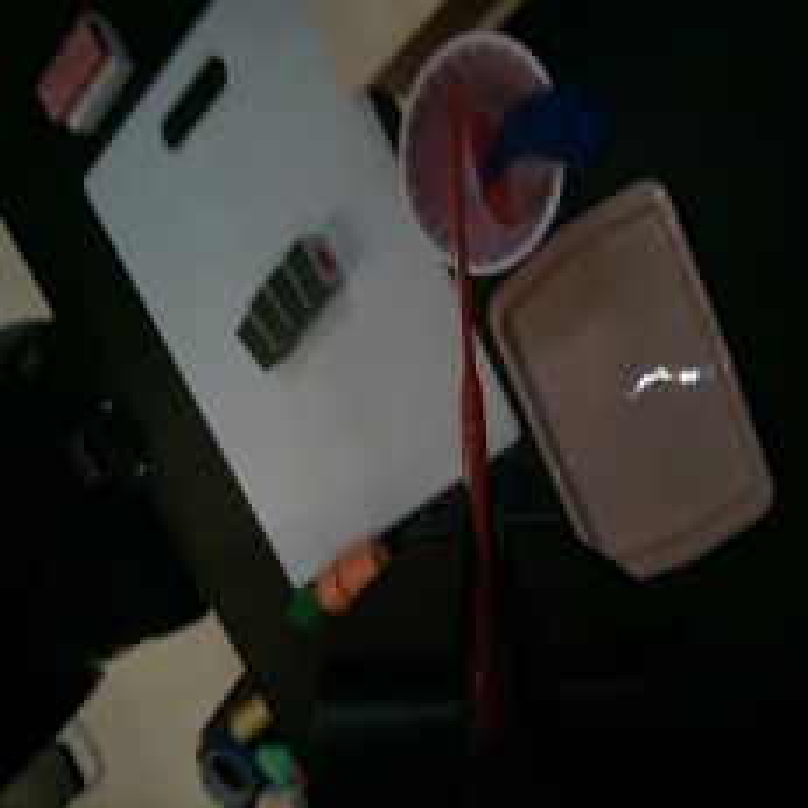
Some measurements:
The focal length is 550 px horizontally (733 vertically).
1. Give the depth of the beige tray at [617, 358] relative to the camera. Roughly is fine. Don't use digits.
Four hundred twenty-seven millimetres
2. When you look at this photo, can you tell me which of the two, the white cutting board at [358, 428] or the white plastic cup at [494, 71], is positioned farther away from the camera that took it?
The white cutting board
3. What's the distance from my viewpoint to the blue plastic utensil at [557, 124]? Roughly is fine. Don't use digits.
Two hundred seventy-two millimetres
